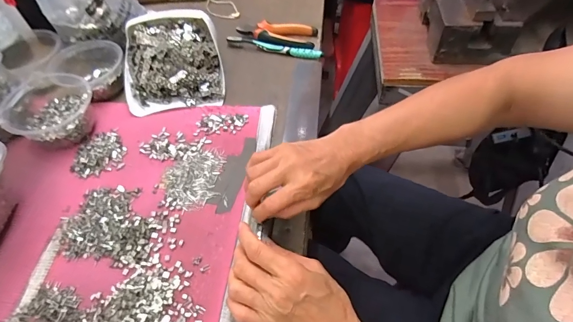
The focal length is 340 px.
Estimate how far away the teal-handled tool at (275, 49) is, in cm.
62.8
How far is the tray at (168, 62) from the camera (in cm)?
55.1
